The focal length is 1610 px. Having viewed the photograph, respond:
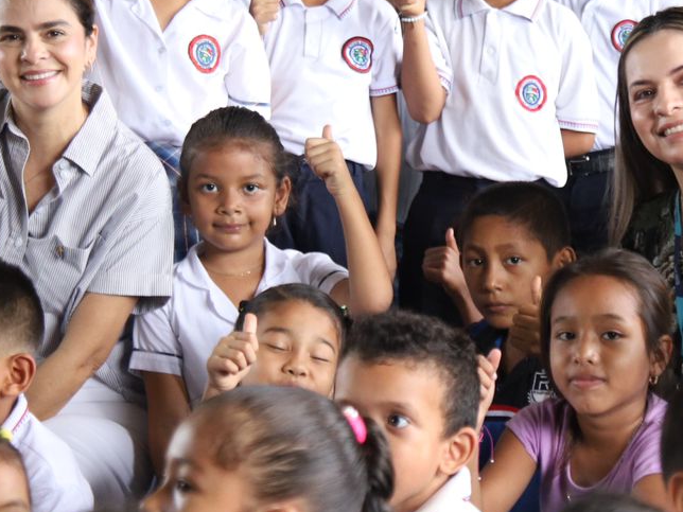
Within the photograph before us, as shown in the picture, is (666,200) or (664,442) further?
(666,200)

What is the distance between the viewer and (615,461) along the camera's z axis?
2.53m

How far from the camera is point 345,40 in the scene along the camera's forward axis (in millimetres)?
3762

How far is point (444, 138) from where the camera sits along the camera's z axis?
3798 millimetres

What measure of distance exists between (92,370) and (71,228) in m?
0.27

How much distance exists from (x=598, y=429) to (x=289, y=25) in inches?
61.4

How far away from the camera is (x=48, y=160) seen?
3.05 meters

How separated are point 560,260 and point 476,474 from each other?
831mm

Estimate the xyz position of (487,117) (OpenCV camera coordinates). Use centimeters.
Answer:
(34, -33, 378)

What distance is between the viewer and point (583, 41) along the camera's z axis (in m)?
3.86

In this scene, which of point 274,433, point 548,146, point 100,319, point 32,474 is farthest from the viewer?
point 548,146

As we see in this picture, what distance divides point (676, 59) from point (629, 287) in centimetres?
42

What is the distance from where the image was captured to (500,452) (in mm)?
2614

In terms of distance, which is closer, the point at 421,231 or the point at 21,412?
the point at 21,412

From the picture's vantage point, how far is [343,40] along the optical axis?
376 cm

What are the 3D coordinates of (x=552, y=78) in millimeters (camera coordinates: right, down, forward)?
(501, -421, 3803)

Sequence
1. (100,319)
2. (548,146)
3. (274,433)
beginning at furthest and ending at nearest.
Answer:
(548,146) → (100,319) → (274,433)

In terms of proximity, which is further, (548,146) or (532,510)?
(548,146)

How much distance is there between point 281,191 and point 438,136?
27.6 inches

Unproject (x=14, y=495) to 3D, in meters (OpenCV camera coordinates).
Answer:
(-0.41, 0.30, 2.07)

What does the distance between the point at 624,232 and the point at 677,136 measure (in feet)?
0.97

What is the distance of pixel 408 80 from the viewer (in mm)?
3686

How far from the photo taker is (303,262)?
10.7ft
